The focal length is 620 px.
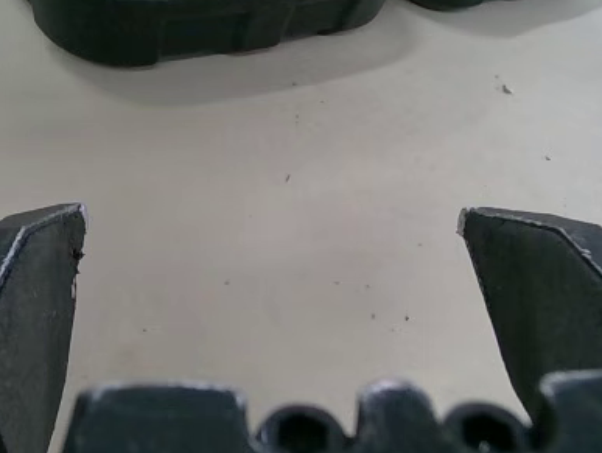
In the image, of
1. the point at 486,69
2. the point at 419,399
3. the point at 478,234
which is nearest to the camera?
the point at 419,399

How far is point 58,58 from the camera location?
0.580 feet

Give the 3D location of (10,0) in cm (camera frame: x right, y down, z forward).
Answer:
(-9.3, -7.3, 18.7)

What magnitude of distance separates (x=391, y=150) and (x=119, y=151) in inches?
3.34

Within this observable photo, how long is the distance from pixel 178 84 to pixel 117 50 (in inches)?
0.81

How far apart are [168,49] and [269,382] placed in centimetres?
10.6

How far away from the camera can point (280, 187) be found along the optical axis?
17.2 centimetres

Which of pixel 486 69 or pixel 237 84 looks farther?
pixel 486 69

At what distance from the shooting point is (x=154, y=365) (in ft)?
0.425

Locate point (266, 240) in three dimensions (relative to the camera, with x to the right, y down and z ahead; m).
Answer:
(-0.009, 0.003, 0.159)

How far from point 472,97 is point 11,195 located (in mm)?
162

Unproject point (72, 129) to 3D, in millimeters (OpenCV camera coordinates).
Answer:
(-62, -27, 161)

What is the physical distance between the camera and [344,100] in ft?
0.675

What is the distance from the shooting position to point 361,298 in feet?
0.509

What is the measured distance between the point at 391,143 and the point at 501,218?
0.108m

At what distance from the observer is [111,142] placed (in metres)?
0.163

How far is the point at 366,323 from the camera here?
150mm

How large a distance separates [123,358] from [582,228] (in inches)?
3.57

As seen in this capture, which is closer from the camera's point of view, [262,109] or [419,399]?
[419,399]

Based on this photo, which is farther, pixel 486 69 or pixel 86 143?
pixel 486 69

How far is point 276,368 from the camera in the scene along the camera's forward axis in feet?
0.451

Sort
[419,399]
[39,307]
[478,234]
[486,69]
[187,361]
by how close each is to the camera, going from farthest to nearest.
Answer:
[486,69] → [187,361] → [478,234] → [39,307] → [419,399]

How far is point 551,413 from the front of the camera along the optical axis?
0.051 metres
